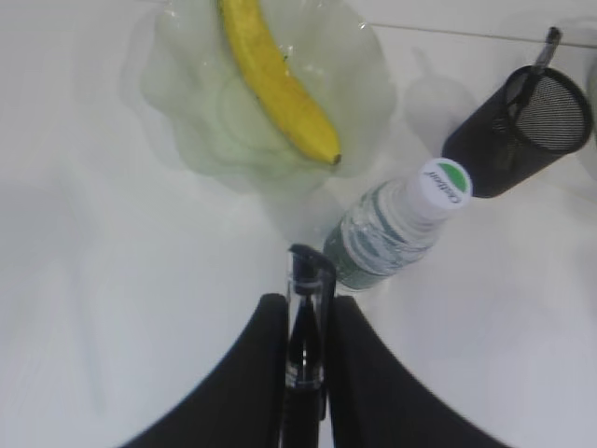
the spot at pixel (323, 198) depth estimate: 42.3 cm.
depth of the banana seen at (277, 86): 41.1 cm.
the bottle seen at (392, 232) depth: 27.9 cm.
